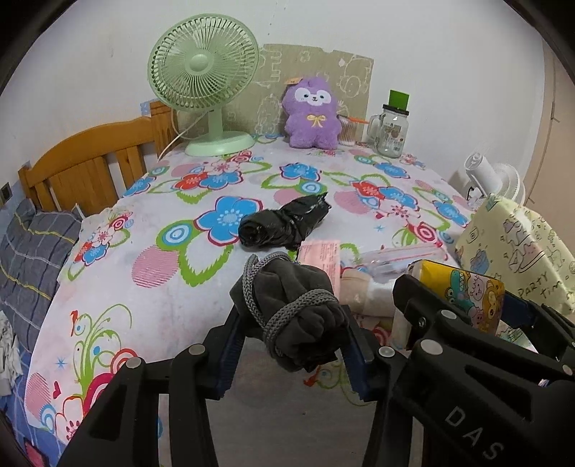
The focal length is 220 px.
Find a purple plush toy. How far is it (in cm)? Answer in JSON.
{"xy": [312, 113], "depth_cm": 44.6}
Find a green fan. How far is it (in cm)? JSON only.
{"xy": [204, 79], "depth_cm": 28.8}
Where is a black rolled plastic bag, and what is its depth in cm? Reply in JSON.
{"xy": [283, 224], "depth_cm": 20.1}
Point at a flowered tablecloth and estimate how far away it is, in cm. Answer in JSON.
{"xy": [172, 230], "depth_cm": 23.9}
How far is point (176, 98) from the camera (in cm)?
31.0
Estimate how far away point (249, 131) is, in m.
0.573
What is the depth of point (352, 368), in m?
0.078
